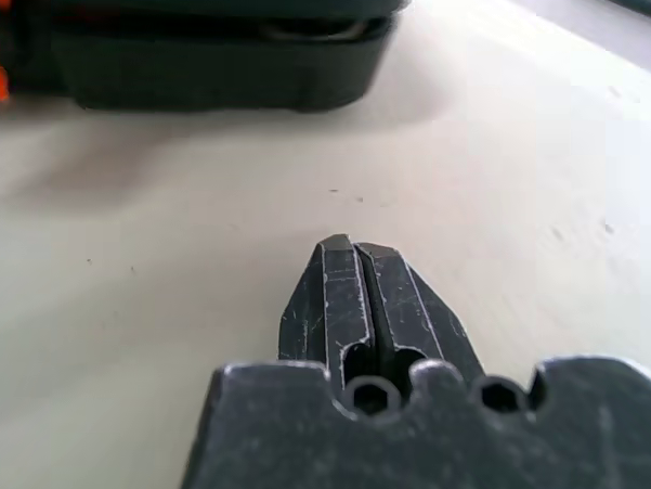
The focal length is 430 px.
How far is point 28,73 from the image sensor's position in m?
0.122

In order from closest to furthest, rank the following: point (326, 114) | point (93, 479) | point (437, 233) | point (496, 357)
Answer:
point (93, 479), point (496, 357), point (437, 233), point (326, 114)

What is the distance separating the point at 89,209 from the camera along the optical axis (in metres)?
0.111

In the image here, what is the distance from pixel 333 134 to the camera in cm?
14.7

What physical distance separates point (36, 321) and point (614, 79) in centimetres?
26.5

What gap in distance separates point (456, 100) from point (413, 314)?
136 mm

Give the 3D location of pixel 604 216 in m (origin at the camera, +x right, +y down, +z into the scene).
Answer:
(0.096, -0.010, 0.147)

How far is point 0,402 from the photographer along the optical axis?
8.2cm

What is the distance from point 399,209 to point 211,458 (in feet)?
0.330

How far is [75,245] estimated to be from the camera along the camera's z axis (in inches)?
4.08

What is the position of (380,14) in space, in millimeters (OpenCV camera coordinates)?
(17, -70, 129)

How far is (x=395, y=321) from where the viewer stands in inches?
2.62

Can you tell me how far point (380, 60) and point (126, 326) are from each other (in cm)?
11.5

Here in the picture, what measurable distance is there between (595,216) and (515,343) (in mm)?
68

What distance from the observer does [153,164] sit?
4.86 inches

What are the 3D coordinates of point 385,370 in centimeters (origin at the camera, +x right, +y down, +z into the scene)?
(0.9, 1.9, 6.4)

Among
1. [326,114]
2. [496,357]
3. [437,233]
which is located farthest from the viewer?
[326,114]

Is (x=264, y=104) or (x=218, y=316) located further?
(x=264, y=104)

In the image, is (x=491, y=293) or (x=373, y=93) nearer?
(x=491, y=293)

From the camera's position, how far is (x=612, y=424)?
44mm

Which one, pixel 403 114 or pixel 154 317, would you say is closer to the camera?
pixel 154 317

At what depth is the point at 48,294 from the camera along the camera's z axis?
0.313 ft
